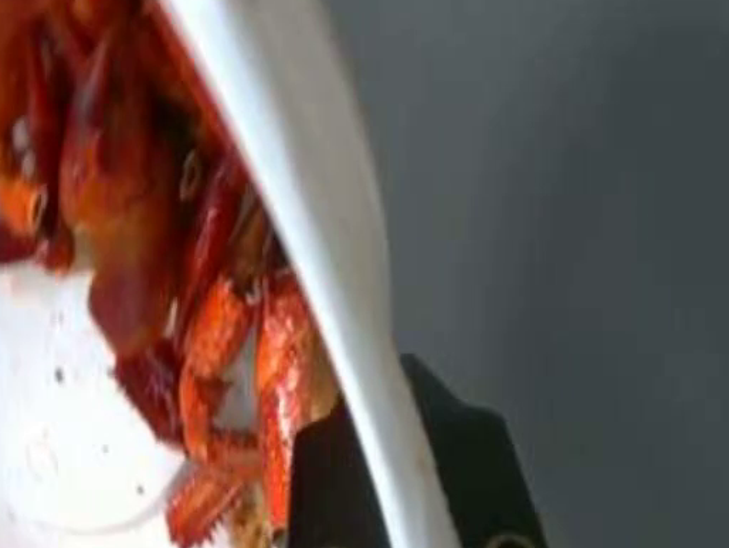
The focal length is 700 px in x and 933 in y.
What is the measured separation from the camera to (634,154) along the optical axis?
26.7 centimetres

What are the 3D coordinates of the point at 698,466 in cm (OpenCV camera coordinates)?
(13.4, 5.8, 28.1)

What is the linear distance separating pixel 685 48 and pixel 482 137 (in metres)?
0.090

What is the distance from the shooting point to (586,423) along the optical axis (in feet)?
1.033

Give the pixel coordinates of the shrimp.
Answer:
(77,158)

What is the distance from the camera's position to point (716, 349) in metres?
0.265

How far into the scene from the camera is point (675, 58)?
0.815ft

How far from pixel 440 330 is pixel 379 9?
123 mm

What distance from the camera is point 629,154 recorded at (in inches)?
10.60

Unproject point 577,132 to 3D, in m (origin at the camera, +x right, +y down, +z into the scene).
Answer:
(0.083, -0.041, 0.282)

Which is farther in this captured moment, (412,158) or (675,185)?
(412,158)

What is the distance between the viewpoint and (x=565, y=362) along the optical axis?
314mm

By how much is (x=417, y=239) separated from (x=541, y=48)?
0.102 m

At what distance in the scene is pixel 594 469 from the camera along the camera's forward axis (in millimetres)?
318

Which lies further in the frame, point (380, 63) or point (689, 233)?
point (380, 63)

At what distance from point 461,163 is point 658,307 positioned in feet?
0.323

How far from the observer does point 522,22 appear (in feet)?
0.937
